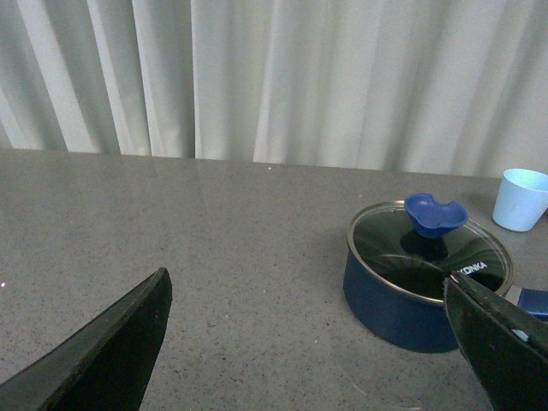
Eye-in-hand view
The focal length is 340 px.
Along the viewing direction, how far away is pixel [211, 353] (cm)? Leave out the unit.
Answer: 34.7
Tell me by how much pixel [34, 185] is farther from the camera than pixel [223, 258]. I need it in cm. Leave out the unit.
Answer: 17.7
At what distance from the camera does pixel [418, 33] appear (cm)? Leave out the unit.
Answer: 59.8
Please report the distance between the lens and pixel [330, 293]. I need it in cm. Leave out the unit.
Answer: 42.5
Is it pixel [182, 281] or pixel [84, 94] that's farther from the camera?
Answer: pixel [84, 94]
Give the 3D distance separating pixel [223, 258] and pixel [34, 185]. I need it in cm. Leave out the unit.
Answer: 44.4
